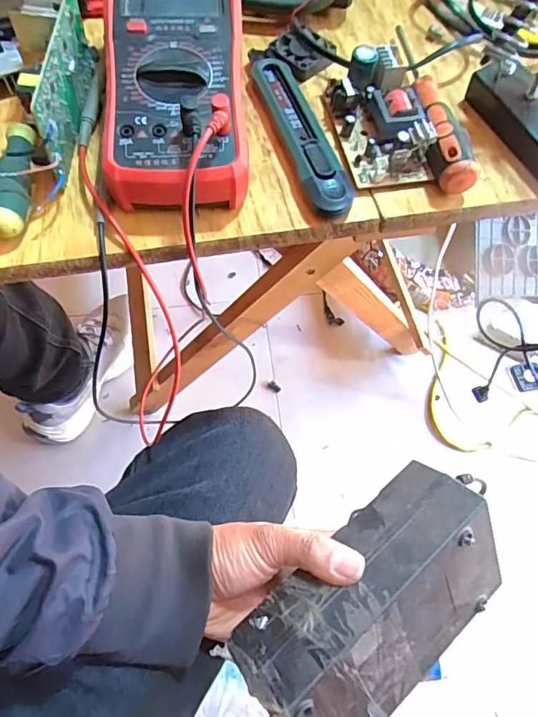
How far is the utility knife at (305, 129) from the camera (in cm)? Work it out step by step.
Edges: (262, 58), (341, 217)
Physical size across the view ≈ 12.2 cm
Size in pixels = √((341 - 262)² + (217 - 58)²) = 178 px
Focal length ≈ 480 px
Depth = focal length × physical size / size in pixels = 480 × 12.2 / 178 = 32.9 cm
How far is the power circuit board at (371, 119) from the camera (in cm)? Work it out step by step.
Edges: (356, 46), (405, 183)
Physical size across the view ≈ 9.9 cm
Size in pixels = √((405 - 356)² + (183 - 46)²) = 145 px
Depth = focal length × physical size / size in pixels = 480 × 9.9 / 145 = 32.8 cm
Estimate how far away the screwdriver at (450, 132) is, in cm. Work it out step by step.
Edges: (400, 25), (453, 196)
Physical size across the view ≈ 12.6 cm
Size in pixels = √((453 - 400)² + (196 - 25)²) = 179 px
Depth = focal length × physical size / size in pixels = 480 × 12.6 / 179 = 33.8 cm
